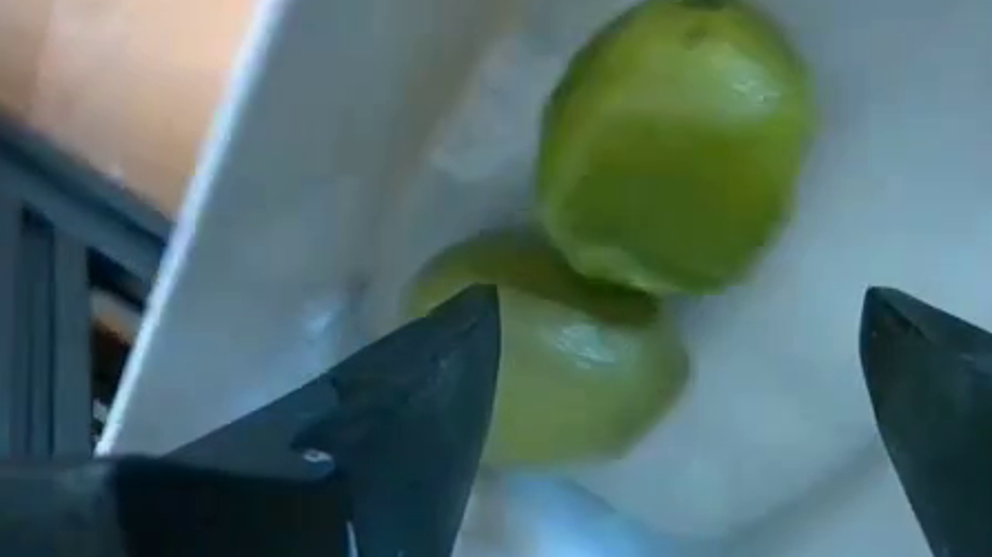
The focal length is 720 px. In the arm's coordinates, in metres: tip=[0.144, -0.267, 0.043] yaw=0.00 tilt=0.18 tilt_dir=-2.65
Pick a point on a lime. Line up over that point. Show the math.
Lime: pixel (682, 107)
Spot straight below the gripper: (669, 228)
Gap right in the picture: about 0.002 m
Gap up in the picture: about 0.024 m
Picture right, in the arm's axes = (cos(yaw), sin(yaw)) = (cos(0.00), sin(0.00)) = (1.000, 0.000)
Picture up, in the arm's axes = (-sin(yaw), cos(yaw)) = (0.000, 1.000)
Move = gap right * picture right + gap up * picture up = 0.002 * (1.000, 0.000) + 0.024 * (0.000, 1.000) = (0.002, 0.024) m
Goal = tip + move = (0.144, -0.267) + (0.002, 0.024) = (0.146, -0.243) m
Length of the move = sqrt(0.002^2 + 0.024^2) = 0.024 m
Lined up to begin with (within 0.02 m)? 0.024 >= 0.02, so no
